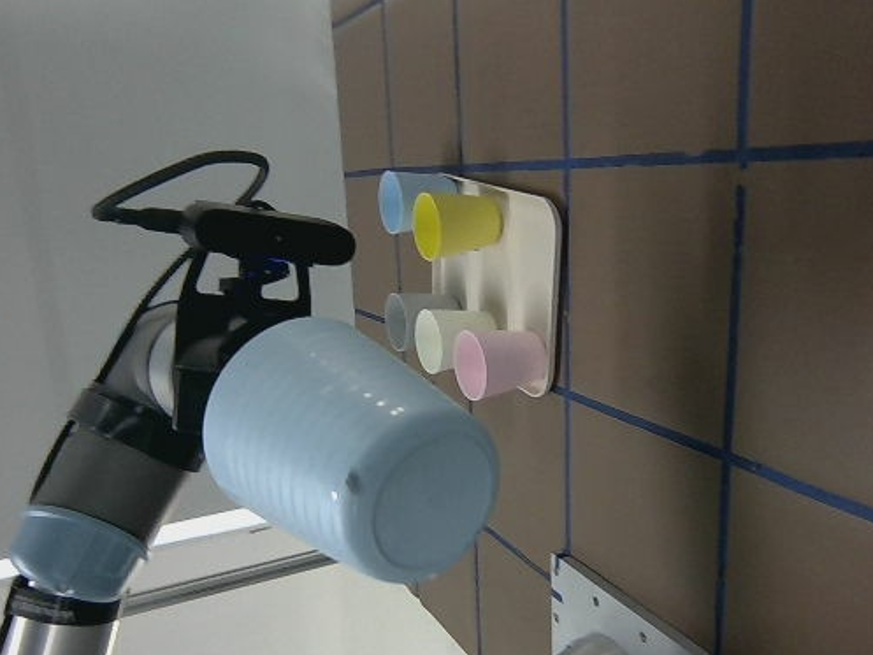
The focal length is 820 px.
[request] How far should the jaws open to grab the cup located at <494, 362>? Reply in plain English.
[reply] The cup located at <494, 362> has a width of 67 millimetres.
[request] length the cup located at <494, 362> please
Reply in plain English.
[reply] Taking its longest dimension, the cup located at <494, 362> measures about 102 millimetres.
